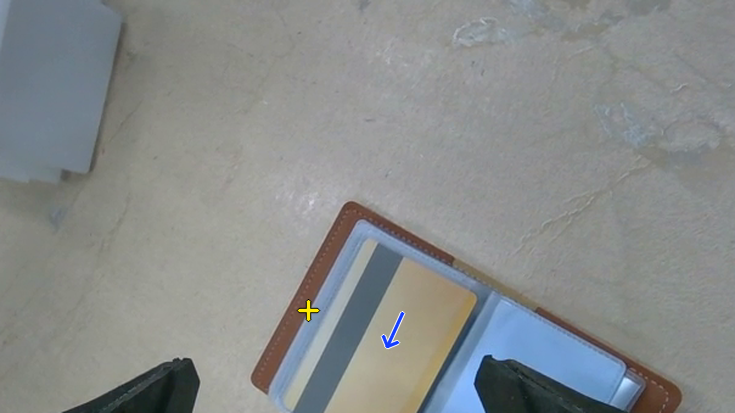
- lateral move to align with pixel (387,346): right: 1.9 centimeters
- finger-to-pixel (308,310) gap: 11.5 centimeters
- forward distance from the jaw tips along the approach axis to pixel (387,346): 4.5 centimeters
